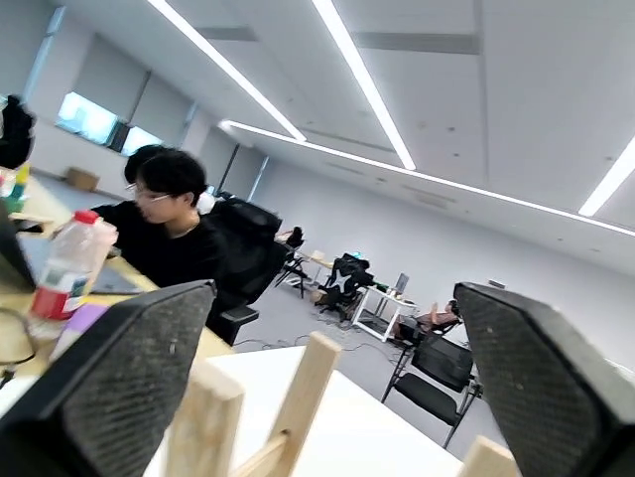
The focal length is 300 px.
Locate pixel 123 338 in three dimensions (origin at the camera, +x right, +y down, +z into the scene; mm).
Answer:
(-37, 14, 55)

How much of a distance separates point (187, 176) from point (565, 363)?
103.6cm

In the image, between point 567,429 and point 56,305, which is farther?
point 56,305

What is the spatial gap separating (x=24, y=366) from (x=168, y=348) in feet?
1.716

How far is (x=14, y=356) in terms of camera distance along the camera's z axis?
0.413 m

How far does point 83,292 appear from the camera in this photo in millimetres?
539

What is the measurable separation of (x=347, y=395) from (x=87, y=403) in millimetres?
772

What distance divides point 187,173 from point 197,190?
2.45 inches

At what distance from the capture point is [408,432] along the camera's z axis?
70.7cm

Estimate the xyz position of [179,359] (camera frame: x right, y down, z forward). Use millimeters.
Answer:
(-37, 24, 75)

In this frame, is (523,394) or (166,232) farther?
(166,232)

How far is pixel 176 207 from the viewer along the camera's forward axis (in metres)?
0.953

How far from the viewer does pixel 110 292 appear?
0.722 m

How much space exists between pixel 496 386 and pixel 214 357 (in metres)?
0.659

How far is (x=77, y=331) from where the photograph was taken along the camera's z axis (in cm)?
46.6

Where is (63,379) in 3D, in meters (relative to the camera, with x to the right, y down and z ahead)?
(-0.041, 0.018, 0.046)

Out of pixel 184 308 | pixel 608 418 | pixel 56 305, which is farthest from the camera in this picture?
pixel 56 305

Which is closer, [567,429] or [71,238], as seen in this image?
[567,429]

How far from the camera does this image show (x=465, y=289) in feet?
0.296

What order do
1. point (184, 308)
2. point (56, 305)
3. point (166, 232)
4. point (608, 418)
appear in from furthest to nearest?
point (166, 232) → point (56, 305) → point (184, 308) → point (608, 418)

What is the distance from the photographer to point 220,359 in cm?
64.7

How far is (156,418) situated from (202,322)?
2.9 centimetres

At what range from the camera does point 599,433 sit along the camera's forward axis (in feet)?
0.145
